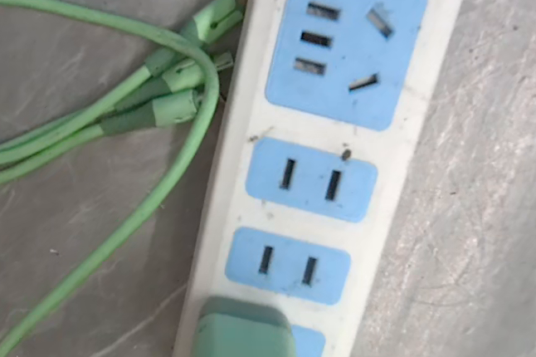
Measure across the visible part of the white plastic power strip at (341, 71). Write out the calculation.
Actual size ≈ 5.0 cm
Opposite edges: (242, 41), (429, 99)
Apparent size = √((429 - 242)² + (99 - 41)²) = 196 px
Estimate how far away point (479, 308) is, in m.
0.190
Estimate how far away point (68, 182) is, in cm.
18.4
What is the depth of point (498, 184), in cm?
17.8
